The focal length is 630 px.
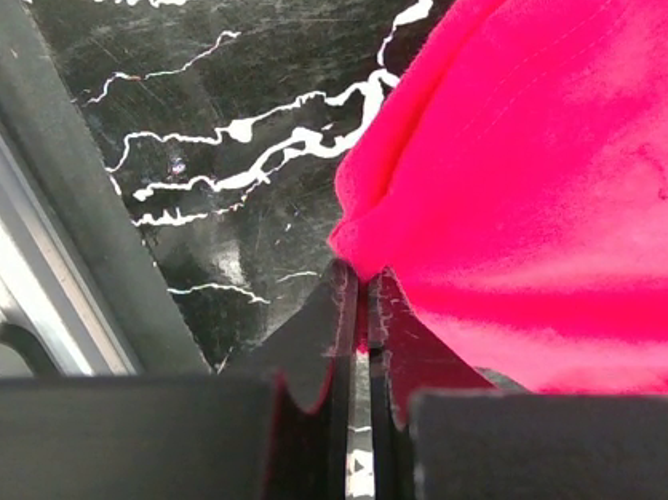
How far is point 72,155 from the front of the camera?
0.195 metres

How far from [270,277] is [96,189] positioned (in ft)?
0.203

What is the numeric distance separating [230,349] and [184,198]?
0.187 ft

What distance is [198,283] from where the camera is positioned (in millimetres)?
205

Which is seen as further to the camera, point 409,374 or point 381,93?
point 381,93

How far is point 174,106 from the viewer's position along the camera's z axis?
17.6 centimetres

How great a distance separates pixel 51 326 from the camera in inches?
8.73

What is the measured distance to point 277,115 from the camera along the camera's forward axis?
17.4 centimetres

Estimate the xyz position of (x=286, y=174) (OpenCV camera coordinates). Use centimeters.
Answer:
(-1.4, -2.2, 18.3)

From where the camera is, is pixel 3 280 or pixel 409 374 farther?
pixel 3 280

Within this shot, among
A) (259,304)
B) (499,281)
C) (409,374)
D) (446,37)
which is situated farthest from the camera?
(259,304)

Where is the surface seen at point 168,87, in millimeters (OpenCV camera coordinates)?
(-46, -45, 173)

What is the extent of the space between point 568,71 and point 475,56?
0.079 ft

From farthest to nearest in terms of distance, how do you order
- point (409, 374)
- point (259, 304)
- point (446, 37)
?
point (259, 304), point (446, 37), point (409, 374)

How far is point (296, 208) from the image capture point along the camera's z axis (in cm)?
18.8

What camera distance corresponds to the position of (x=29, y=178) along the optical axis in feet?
0.652

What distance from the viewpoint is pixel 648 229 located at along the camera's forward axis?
0.167m

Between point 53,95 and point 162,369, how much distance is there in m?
0.109

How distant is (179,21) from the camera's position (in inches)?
6.44

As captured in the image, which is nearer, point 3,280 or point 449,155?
point 449,155

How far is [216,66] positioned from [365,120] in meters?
0.043

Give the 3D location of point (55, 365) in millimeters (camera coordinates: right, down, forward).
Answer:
(-100, 41, 232)

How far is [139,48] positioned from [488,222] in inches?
4.14
